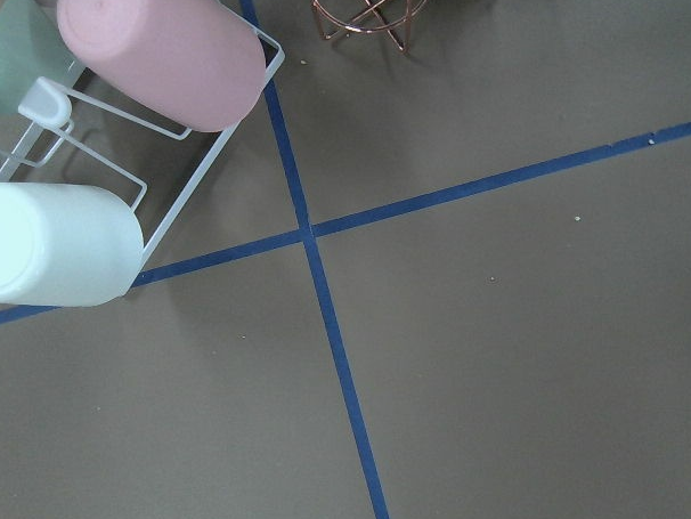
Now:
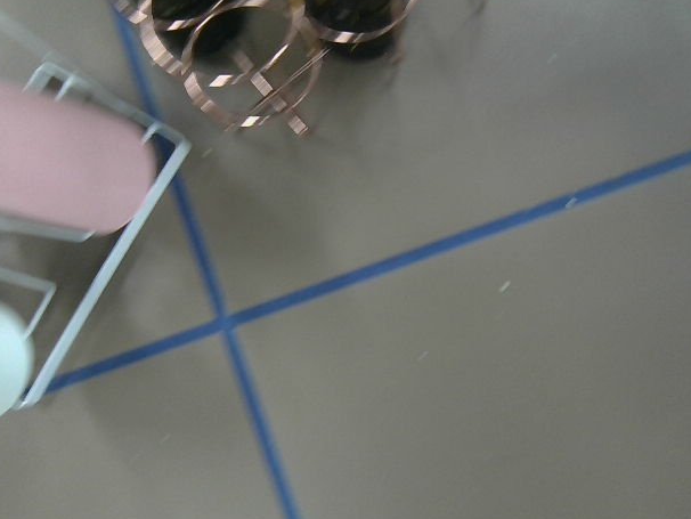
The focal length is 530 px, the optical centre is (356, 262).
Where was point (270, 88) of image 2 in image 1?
[368, 3]
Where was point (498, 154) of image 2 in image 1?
[589, 88]
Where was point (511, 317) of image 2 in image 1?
[584, 247]
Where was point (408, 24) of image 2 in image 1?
out of view
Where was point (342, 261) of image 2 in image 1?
[426, 182]
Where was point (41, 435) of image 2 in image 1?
[128, 324]
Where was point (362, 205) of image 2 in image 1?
[450, 128]
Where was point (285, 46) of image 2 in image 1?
out of view
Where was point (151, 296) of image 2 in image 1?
[238, 200]
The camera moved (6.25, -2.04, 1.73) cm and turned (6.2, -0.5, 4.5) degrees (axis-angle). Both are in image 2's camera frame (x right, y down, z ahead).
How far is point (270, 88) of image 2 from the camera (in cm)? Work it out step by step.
Same point in image 1: (368, 3)
Lens distortion: small
Corrected for the turn = (368, 3) rotated by (-6.2, 0.5, -4.5) degrees = (355, 70)
Parallax in x = 355 - 270 = 85 px
Pixels from centre = 355 - 356 = -1 px
Depth = (focal length * move right - pixels from centre * move ahead) / parallax = (530 * 6.25 - (-1) * 1.73) / 85 = (3312.5 - (-1.73)) / 85 = 3314.23 / 85 = 39.0 cm
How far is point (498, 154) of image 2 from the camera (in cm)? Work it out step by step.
Same point in image 1: (589, 88)
Lens distortion: small
Corrected for the turn = (589, 88) rotated by (-6.2, 0.5, -4.5) degrees = (576, 132)
Parallax in x = 576 - 498 = 78 px
Pixels from centre = 576 - 356 = 220 px
Depth = (focal length * move right - pixels from centre * move ahead) / parallax = (530 * 6.25 - 220 * 1.73) / 78 = (3312.5 - 380.6) / 78 = 2931.9 / 78 = 37.6 cm
